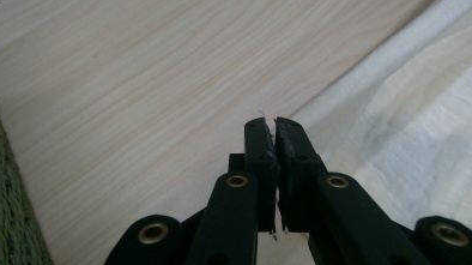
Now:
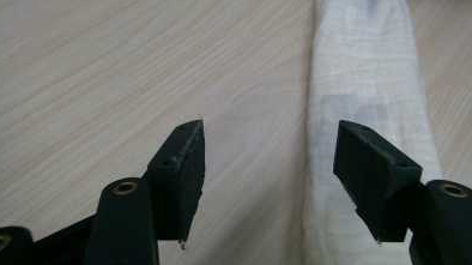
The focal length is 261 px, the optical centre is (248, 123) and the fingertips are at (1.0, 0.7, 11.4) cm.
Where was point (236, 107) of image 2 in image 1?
[291, 105]
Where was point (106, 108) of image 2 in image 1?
[172, 102]
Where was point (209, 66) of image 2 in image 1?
[264, 65]
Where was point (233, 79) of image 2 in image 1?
[287, 78]
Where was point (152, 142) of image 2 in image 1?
[213, 135]
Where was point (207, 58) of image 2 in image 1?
[263, 57]
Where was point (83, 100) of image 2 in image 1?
[153, 94]
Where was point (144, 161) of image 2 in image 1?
[206, 152]
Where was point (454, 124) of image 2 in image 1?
out of view
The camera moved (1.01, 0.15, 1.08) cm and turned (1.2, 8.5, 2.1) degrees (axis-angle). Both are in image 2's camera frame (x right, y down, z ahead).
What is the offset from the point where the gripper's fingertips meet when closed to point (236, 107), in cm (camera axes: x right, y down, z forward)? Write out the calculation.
Same point in image 1: (291, 105)
Lens distortion: small
With the camera's turn undone = (291, 105) rotated by (-1.2, -8.5, -2.1) degrees = (251, 110)
Disparity in x = 251 - 236 = 15 px
Pixels from centre = 251 - 248 = 3 px
Depth = (focal length * move right - pixels from centre * move ahead) / disparity = (261 * 1.01 - 3 * 1.08) / 15 = (263.61 - 3.24) / 15 = 260.37 / 15 = 17.4 cm
Right of the camera = (x - centre x) * depth / focal length = (236 - 248) * 17.4 / 261 = -0.8 cm
Down from the camera = (y - centre y) * depth / focal length = (107 - 123) * 17.4 / 261 = -1.1 cm
Offset = (right, down, depth) - fingertips = (-0.8, -1.1, 17.4) - (1.0, 0.7, 11.4) = (-1.8, -1.8, 6.0) cm
Between the fingers? no
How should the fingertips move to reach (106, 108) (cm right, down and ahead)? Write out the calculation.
Same point in image 1: (172, 102)
Lens distortion: small
With the camera's turn undone = (172, 102) rotated by (-1.2, -8.5, -2.1) degrees = (127, 110)
Disparity in x = 127 - 106 = 21 px
Pixels from centre = 127 - 248 = -121 px
Depth = (focal length * move right - pixels from centre * move ahead) / disparity = (261 * 1.01 - (-121) * 1.08) / 21 = (263.61 - (-130.68)) / 21 = 394.29 / 21 = 18.8 cm
Right of the camera = (x - centre x) * depth / focal length = (106 - 248) * 18.8 / 261 = -10.2 cm
Down from the camera = (y - centre y) * depth / focal length = (108 - 123) * 18.8 / 261 = -1.1 cm
Offset = (right, down, depth) - fingertips = (-10.2, -1.1, 18.8) - (1.0, 0.7, 11.4) = (-11.2, -1.8, 7.4) cm
Between the fingers? no
